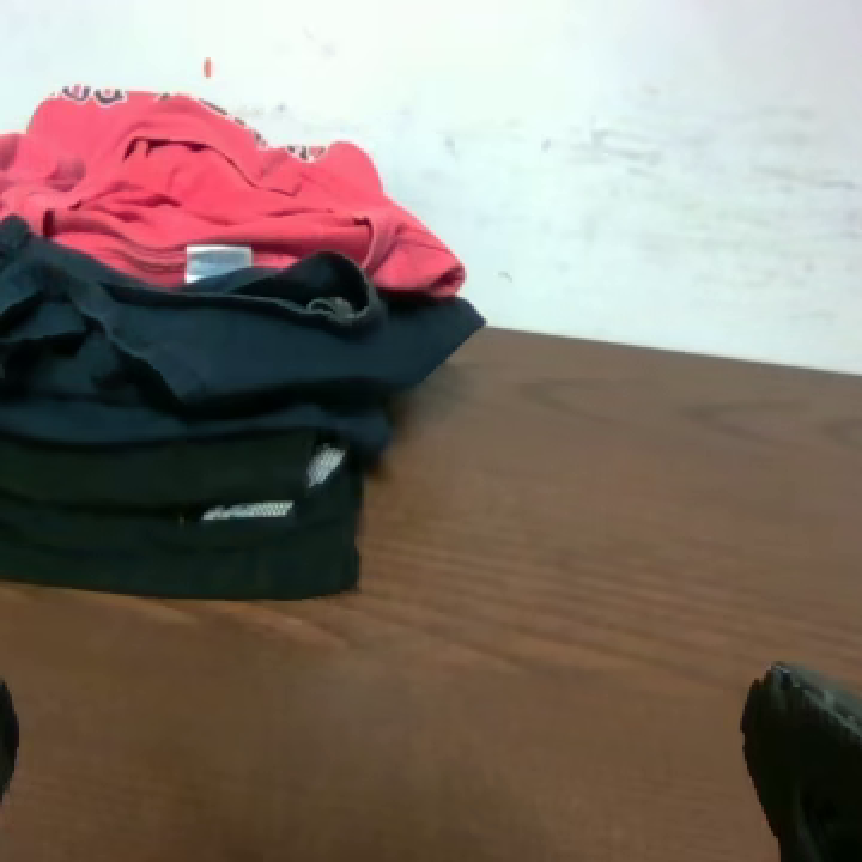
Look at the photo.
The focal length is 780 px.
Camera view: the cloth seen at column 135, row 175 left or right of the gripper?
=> left
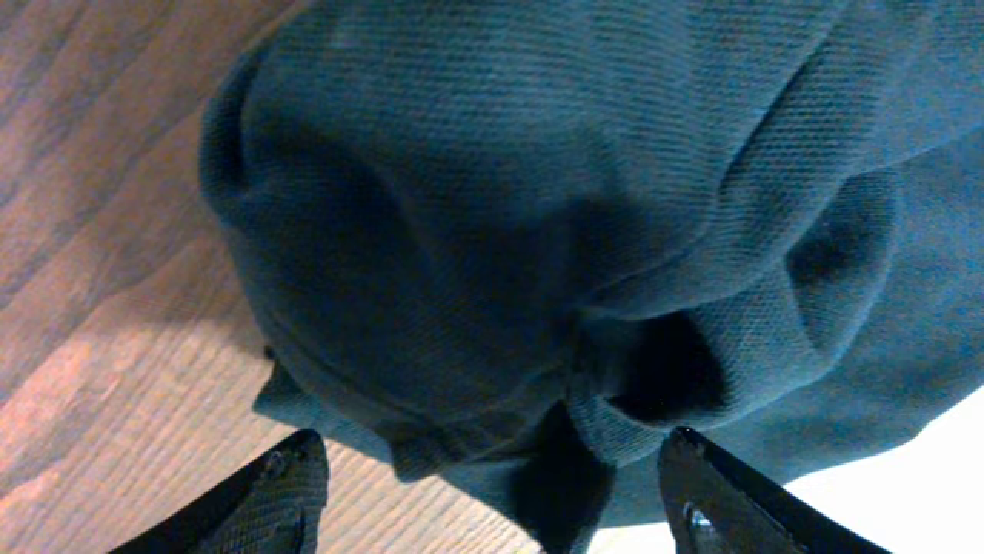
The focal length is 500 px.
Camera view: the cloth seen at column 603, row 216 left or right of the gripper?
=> right
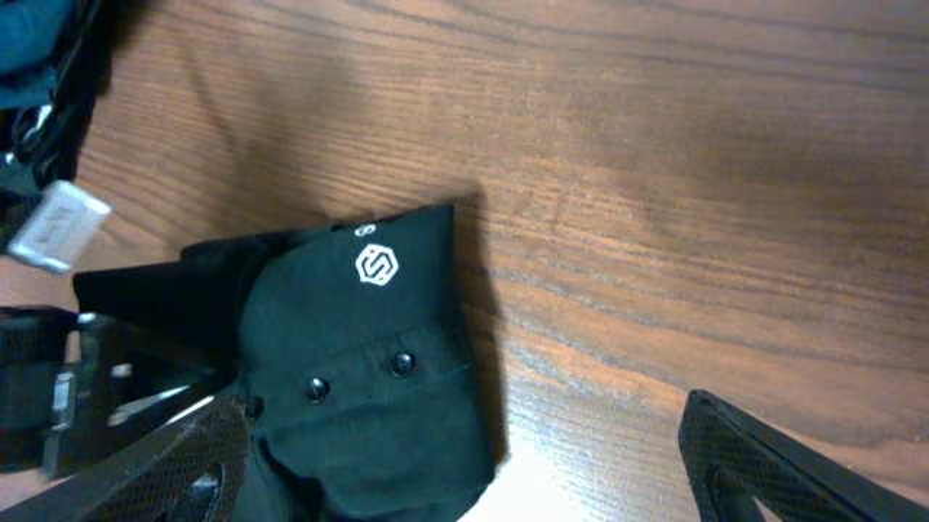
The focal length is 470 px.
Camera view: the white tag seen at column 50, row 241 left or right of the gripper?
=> left
